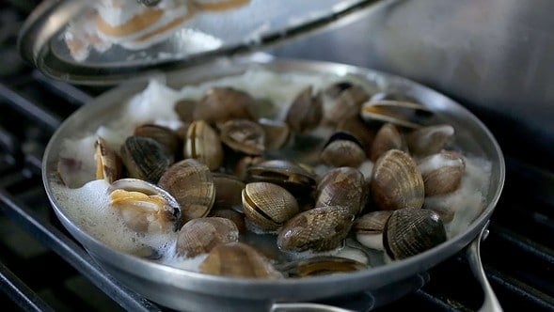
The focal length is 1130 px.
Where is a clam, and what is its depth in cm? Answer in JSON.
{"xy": [320, 266], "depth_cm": 61.3}
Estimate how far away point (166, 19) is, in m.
0.77
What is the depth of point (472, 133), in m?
0.76
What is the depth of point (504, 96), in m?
0.79
